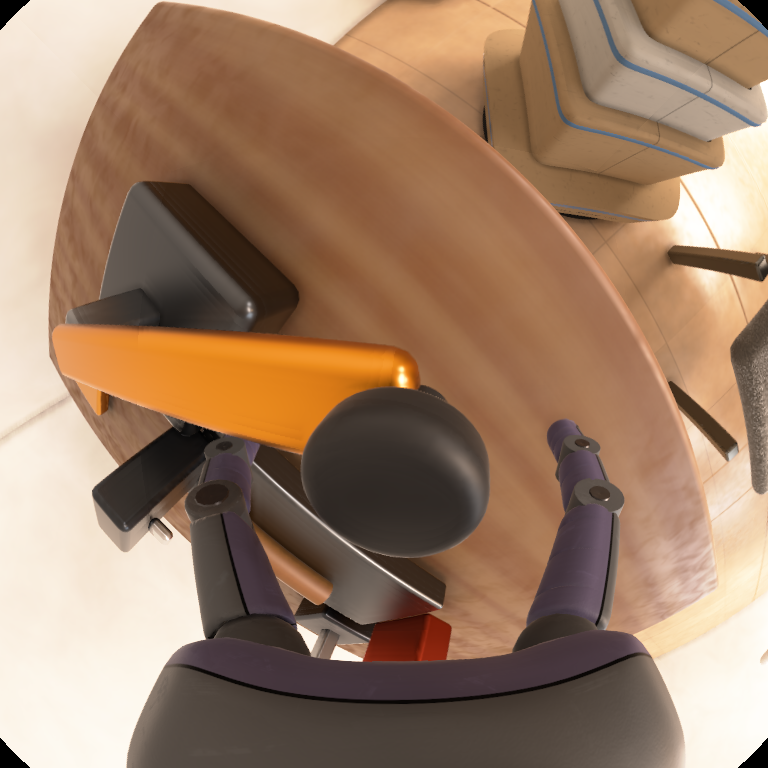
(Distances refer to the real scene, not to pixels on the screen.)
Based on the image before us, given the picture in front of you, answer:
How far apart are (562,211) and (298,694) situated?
95.6 cm

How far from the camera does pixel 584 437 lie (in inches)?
4.31

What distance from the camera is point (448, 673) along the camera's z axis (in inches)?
1.17

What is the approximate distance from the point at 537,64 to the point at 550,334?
0.613 m

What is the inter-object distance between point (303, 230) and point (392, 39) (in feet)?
3.588

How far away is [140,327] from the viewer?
0.074 meters

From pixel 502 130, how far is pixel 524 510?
0.752 m

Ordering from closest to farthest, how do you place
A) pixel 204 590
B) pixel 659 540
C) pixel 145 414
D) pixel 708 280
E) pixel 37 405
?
pixel 204 590
pixel 659 540
pixel 145 414
pixel 708 280
pixel 37 405

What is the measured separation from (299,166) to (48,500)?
1386 mm

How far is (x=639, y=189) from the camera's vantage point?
0.466 meters

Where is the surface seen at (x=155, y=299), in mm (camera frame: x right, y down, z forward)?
(-136, -50, 148)

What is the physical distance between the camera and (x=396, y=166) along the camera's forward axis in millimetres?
136

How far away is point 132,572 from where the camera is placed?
735mm

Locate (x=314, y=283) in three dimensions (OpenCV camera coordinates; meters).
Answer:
(-0.040, -0.058, 0.173)

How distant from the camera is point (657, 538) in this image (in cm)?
18.0

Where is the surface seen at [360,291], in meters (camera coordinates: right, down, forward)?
(-0.013, -0.051, 0.169)

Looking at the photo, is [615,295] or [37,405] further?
[37,405]

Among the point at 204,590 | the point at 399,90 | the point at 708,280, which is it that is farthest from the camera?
the point at 708,280

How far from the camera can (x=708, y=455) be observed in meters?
0.809

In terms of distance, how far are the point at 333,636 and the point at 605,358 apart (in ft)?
1.299

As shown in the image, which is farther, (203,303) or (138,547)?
(138,547)

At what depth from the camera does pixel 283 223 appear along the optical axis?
16.3cm

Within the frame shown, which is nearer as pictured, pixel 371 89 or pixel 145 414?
pixel 371 89
